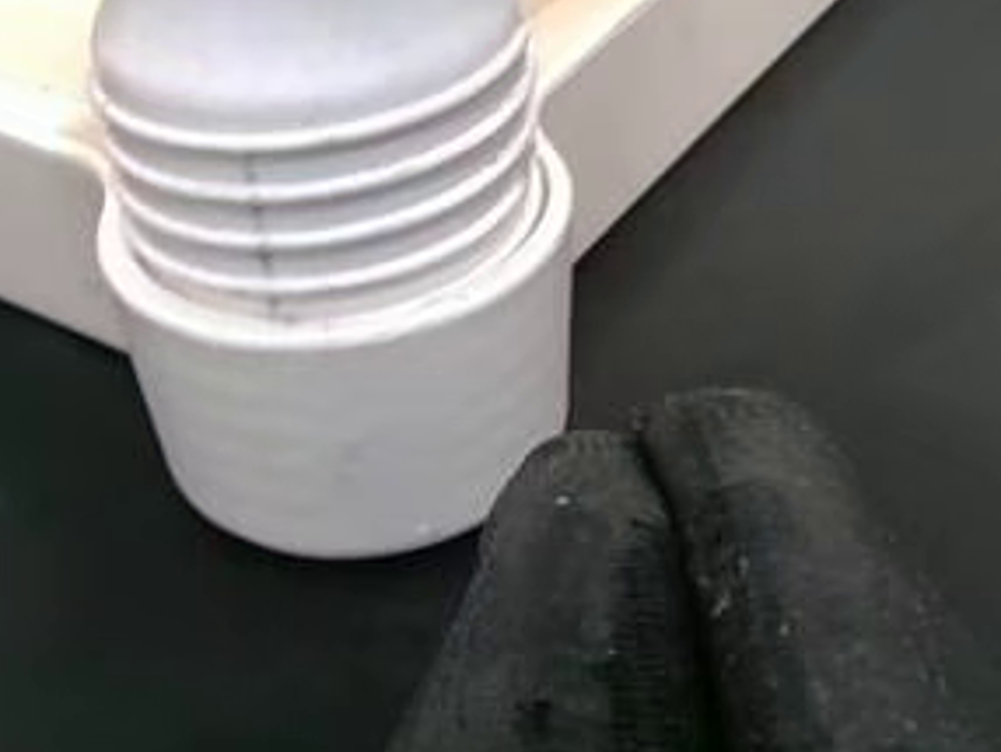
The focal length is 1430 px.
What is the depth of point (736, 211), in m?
0.236
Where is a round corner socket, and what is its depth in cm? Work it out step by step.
Position in the image: (330, 438)
Endpoints: (145, 390), (568, 332)
Size in pixels = sqrt((568 - 145)**2 + (390 - 332)**2) = 427 px
Physical size ~ 4.8 cm
Distance from the camera = focal length * physical size / size in pixels = 1430 * 4.8 / 427 = 16.1 cm
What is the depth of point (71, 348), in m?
0.203
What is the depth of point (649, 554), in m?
0.072
